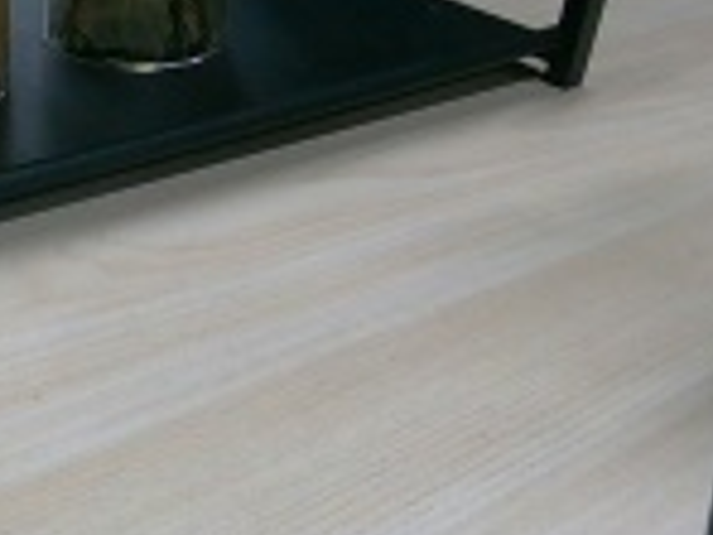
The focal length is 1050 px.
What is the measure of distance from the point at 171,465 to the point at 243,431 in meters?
0.018

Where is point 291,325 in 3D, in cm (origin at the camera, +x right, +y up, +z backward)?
(-1.6, -1.3, -24.4)

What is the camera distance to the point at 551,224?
1.013ft

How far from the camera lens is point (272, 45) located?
37.8 centimetres

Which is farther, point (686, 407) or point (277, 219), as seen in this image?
point (277, 219)

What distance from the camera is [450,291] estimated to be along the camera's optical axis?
0.268 meters

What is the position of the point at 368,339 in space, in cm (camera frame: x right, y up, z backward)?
(0.2, -1.7, -24.4)

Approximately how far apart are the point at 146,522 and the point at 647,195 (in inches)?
8.13

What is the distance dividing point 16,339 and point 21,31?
0.594 ft

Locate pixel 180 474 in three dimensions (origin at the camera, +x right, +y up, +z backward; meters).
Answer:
(-0.033, -0.039, -0.194)

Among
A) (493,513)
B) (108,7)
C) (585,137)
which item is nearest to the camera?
(493,513)

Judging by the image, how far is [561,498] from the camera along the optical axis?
20.7 cm

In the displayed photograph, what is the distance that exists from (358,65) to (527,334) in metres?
0.148

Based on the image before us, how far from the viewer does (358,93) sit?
0.346 m

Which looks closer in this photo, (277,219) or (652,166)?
(277,219)

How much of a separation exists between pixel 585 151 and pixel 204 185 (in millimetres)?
129

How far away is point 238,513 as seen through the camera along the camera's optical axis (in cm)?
18.7

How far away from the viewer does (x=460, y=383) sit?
23.5cm

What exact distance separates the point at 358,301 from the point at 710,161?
0.159 meters

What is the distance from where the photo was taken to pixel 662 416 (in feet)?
0.775

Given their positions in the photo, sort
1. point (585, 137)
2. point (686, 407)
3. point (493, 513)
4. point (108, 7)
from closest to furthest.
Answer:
1. point (493, 513)
2. point (686, 407)
3. point (108, 7)
4. point (585, 137)

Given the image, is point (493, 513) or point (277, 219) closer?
point (493, 513)

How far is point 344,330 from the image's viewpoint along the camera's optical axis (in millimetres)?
246
